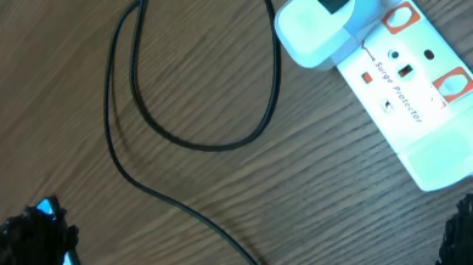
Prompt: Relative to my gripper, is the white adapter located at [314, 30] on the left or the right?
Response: right

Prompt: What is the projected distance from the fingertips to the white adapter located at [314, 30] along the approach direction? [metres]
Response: 0.170 meters

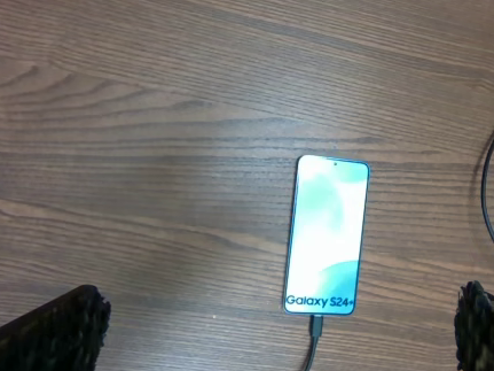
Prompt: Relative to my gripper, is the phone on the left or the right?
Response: right

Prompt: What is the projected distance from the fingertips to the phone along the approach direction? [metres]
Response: 0.241 meters

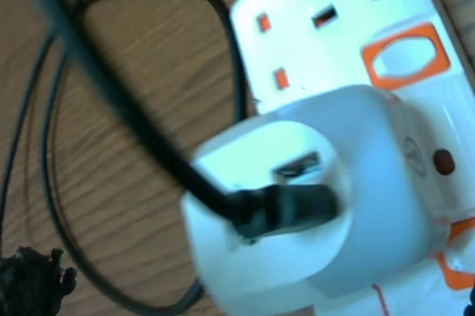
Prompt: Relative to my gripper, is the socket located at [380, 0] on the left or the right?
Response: right

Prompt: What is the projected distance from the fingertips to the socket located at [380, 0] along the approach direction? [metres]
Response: 0.059 meters

